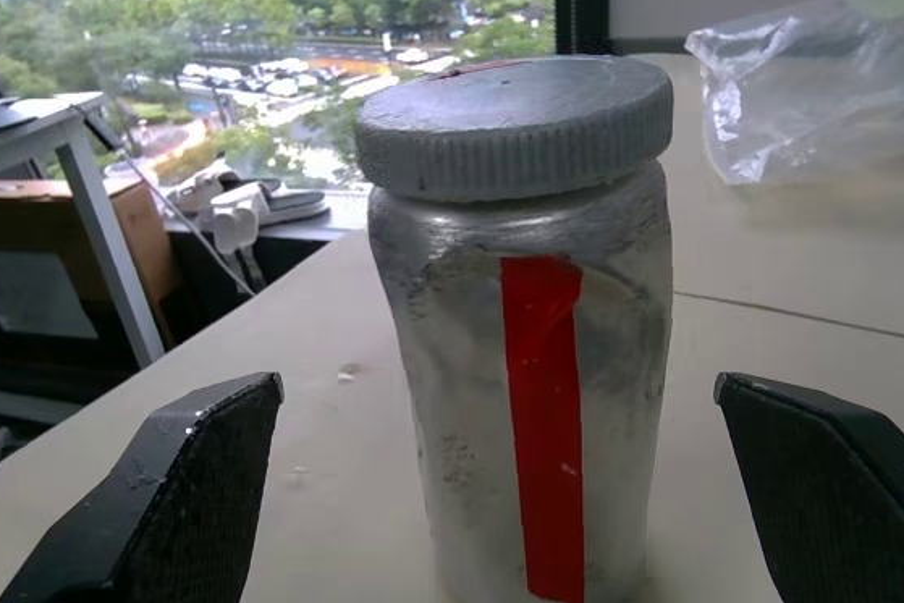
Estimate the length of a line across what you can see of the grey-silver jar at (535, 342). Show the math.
Actual size ≈ 4.4 cm
Opposite edges: (400, 341), (667, 343)
Size in pixels = √((667 - 400)² + (343 - 341)²) = 267 px
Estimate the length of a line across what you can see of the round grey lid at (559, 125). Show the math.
Actual size ≈ 4.5 cm
Opposite edges: (358, 143), (672, 115)
Size in pixels = √((672 - 358)² + (143 - 115)²) = 315 px
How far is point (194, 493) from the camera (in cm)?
6.9
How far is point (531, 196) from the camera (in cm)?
8.6
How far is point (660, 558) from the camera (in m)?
0.140
